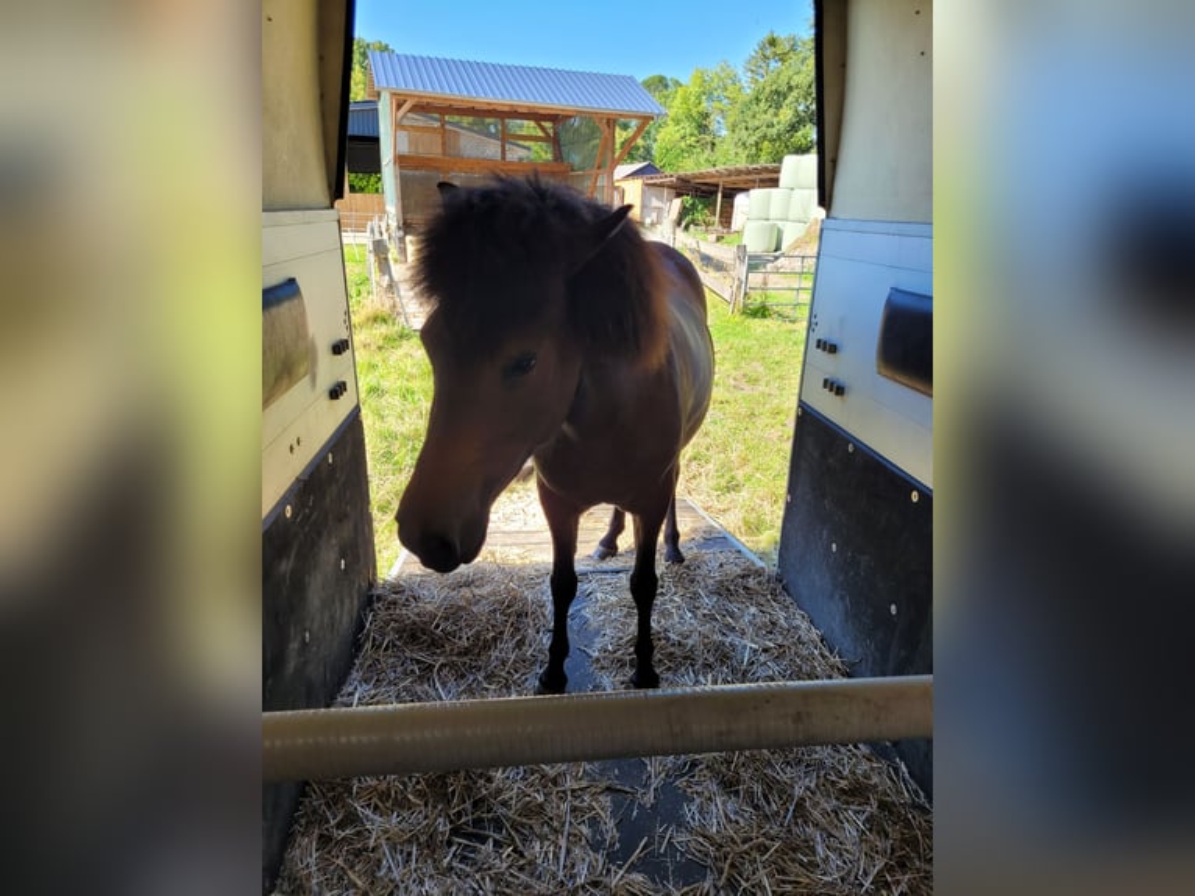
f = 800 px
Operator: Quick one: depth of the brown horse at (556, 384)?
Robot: 206.3 centimetres
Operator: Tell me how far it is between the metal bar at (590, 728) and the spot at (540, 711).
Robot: 7.6 centimetres
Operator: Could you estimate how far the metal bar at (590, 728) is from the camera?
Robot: 115.8 centimetres
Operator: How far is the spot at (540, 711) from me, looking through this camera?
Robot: 116.3 centimetres
